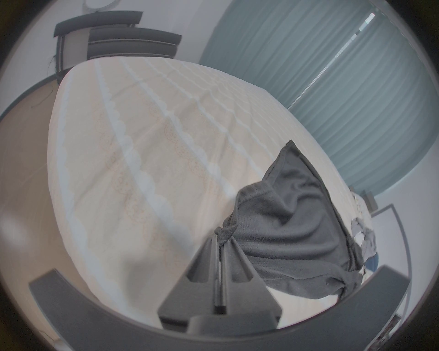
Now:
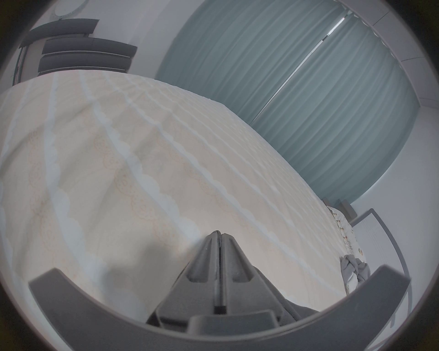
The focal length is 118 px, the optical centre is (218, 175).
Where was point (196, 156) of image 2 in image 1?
[267, 120]
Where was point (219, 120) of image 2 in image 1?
[268, 103]
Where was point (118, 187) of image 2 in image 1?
[252, 121]
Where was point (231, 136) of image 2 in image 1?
[277, 114]
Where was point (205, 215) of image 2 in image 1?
[276, 137]
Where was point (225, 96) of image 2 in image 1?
[266, 81]
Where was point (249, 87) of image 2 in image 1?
[288, 74]
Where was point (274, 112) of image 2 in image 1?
[310, 99]
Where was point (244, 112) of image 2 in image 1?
[283, 97]
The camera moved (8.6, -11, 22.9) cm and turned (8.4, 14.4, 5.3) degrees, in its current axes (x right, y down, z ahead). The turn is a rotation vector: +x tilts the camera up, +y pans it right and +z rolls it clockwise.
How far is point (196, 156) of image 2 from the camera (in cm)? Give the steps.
Match in image 1: (267, 120)
Lens distortion: too large to triangulate
Depth by eye ≈ 18.2 cm
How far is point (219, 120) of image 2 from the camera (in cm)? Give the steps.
Match in image 1: (268, 103)
Lens distortion: too large to triangulate
Depth by eye ≈ 43.9 cm
